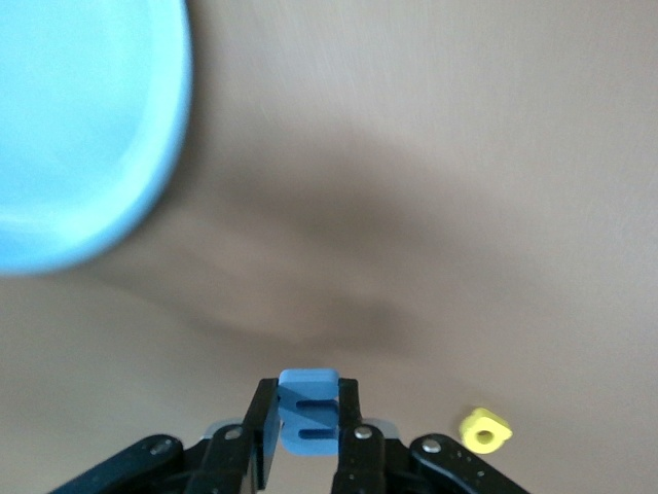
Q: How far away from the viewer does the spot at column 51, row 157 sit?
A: The camera is 18 cm from the spot at column 51, row 157.
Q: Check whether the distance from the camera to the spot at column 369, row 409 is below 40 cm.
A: yes
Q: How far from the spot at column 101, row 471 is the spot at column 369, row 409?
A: roughly 16 cm
